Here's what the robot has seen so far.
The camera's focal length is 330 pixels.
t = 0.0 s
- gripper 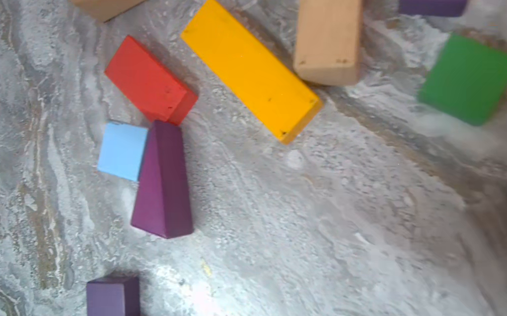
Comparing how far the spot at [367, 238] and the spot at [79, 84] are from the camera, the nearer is the spot at [367, 238].
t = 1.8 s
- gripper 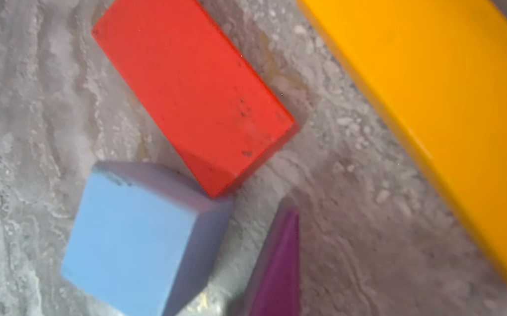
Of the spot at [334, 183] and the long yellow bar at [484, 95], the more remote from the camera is the spot at [334, 183].
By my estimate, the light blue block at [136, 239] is 78 millimeters from the camera.
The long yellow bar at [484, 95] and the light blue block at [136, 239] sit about 83 millimeters from each other.
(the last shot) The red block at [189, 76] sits 90 millimeters from the camera.
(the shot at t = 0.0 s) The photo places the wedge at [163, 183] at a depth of 184 millimeters.
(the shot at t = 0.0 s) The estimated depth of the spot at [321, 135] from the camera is 188 millimeters.
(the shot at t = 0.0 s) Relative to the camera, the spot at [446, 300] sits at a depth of 161 millimeters.
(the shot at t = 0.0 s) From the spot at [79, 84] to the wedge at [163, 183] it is 121 millimeters.
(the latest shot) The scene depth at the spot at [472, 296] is 87 millimeters.
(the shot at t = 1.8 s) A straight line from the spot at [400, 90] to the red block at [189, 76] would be 52 millimeters long.
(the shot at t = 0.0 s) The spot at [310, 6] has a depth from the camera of 167 millimeters.
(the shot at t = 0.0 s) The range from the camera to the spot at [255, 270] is 193 millimeters.
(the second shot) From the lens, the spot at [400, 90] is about 78 millimeters away.
